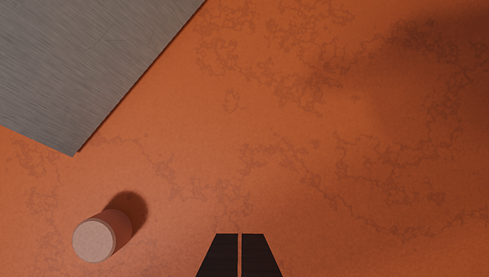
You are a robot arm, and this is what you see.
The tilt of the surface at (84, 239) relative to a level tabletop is 0 degrees.
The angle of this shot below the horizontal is 86 degrees.
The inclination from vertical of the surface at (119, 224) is 0 degrees.
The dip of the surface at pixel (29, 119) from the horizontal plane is 49 degrees.
